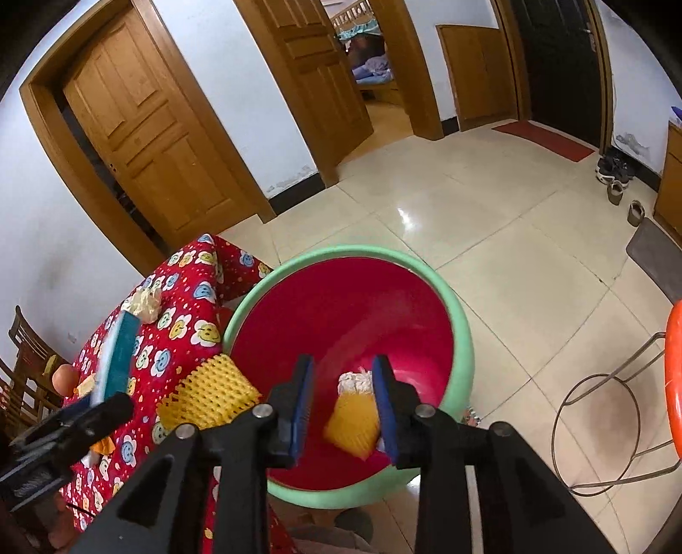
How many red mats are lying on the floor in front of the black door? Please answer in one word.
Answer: One
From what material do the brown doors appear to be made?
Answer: Brown wood
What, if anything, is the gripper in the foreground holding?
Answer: The gripper's jaws are open and do not appear to be holding anything.
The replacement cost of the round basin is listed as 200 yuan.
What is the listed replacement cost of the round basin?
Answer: 200 yuan
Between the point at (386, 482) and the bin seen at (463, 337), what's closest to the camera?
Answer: The point at (386, 482)
